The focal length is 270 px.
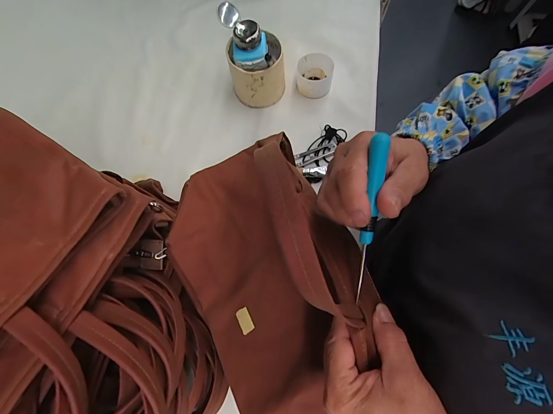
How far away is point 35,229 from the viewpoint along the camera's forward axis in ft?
0.711

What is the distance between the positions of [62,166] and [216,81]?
30.5 cm

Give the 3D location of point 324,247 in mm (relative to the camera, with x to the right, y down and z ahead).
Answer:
(41, 35, 231)

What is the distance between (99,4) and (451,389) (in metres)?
0.791

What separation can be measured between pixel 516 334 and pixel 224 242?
262mm

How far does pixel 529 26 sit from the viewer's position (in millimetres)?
1377

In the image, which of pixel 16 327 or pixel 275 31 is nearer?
pixel 16 327

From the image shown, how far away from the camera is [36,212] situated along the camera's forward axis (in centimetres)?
22.2

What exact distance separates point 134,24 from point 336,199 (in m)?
0.567

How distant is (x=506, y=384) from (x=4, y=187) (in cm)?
37.2

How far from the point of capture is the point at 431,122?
244 mm

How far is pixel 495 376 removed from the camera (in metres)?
0.147

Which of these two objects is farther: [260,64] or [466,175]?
[260,64]

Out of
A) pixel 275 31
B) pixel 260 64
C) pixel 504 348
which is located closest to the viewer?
pixel 504 348

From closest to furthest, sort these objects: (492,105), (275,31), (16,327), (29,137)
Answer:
(16,327) → (29,137) → (492,105) → (275,31)

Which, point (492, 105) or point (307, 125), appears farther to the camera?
point (307, 125)

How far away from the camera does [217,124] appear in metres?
0.458

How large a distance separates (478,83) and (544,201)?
0.184 metres

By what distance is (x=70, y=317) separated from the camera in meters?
0.213

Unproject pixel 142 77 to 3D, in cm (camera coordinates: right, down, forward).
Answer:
(-24.2, -23.5, 49.3)

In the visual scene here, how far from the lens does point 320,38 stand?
500 millimetres

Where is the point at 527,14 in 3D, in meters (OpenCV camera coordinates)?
(1.237, -0.950, 1.344)

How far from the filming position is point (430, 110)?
25.0 centimetres
